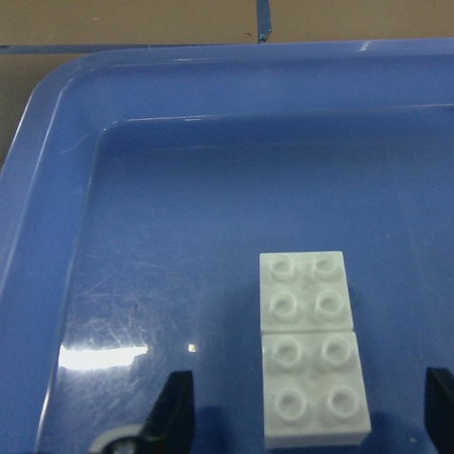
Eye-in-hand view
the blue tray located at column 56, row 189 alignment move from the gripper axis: 10.7 cm left and 7.0 cm up.
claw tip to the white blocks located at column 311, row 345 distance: 2.1 cm.
